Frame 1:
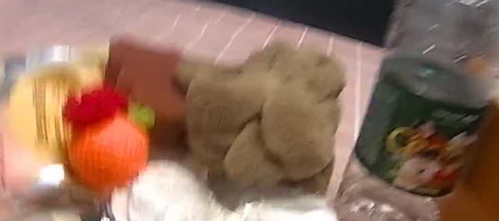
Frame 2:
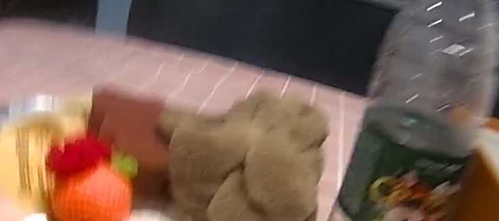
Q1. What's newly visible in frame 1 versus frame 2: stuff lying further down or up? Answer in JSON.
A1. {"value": "down"}

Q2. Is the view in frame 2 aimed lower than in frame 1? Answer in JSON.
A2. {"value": "no"}

